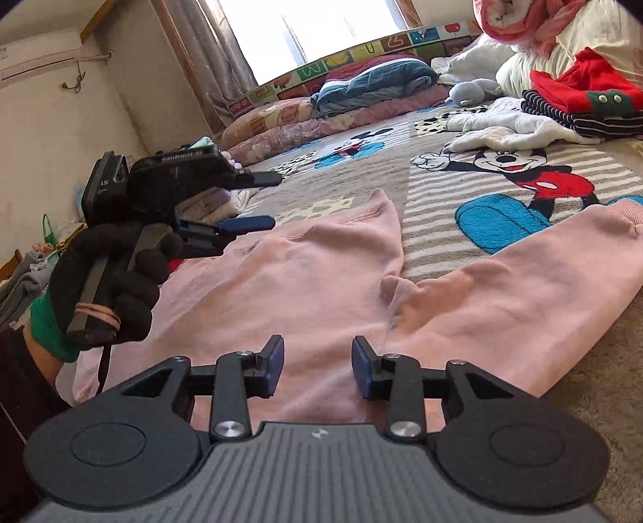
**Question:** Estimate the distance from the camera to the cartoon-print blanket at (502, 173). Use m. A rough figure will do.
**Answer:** 0.30 m

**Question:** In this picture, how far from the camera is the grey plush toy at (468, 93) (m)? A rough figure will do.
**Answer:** 0.76 m

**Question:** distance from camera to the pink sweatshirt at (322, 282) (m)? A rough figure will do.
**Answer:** 0.26 m

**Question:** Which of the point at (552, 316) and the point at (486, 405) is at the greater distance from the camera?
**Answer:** The point at (552, 316)

